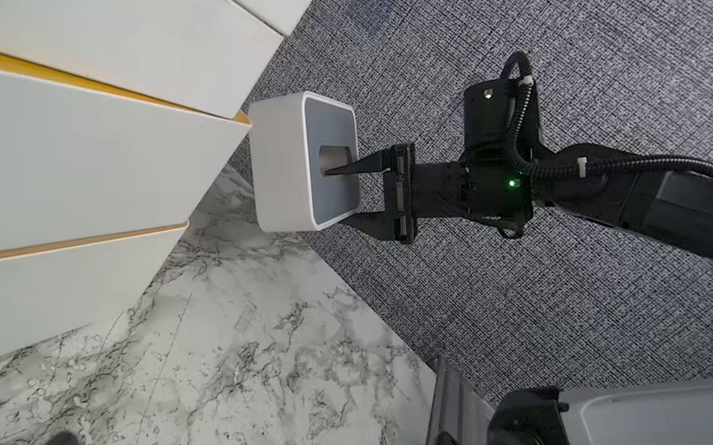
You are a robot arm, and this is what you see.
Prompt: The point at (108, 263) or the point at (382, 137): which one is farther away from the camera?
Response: The point at (382, 137).

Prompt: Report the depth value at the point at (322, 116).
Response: 39.4 centimeters.

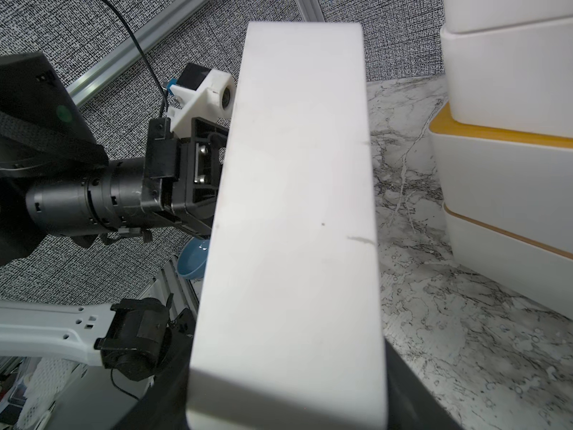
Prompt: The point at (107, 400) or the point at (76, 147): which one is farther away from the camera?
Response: The point at (107, 400).

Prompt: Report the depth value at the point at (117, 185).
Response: 17.7 centimeters.

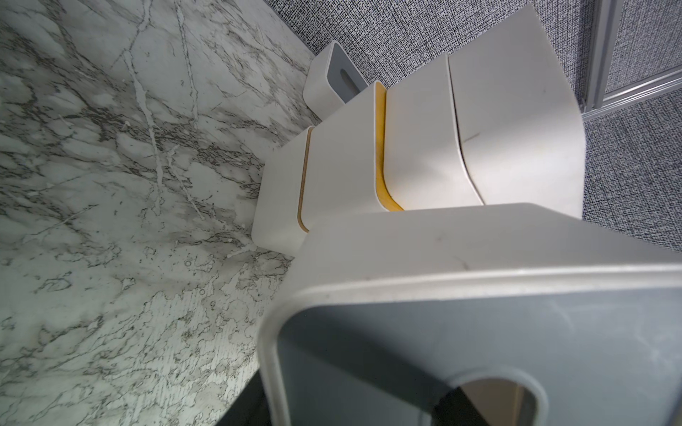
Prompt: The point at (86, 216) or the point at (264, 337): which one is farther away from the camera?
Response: The point at (86, 216).

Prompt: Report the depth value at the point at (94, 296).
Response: 18.4 centimeters.

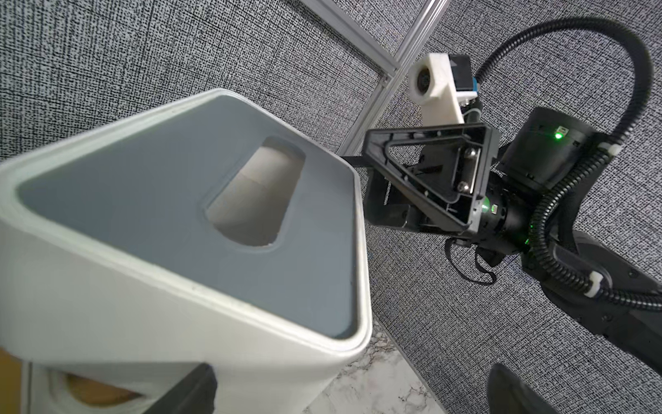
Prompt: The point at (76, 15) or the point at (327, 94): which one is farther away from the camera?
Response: The point at (327, 94).

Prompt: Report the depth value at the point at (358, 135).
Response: 77.1 centimeters.

